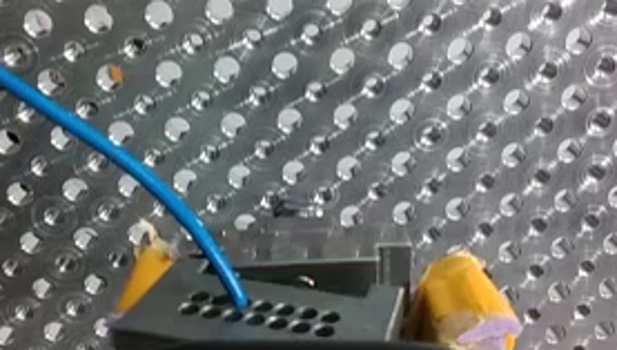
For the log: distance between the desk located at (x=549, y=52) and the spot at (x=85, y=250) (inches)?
approximately 7.4 in
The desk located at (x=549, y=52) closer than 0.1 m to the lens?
no
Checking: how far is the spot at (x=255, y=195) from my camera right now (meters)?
approximately 0.253 m
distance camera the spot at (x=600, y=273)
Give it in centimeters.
approximately 27.2 cm
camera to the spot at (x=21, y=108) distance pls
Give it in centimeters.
approximately 23.8 cm
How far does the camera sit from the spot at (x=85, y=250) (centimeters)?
approximately 26.0 cm
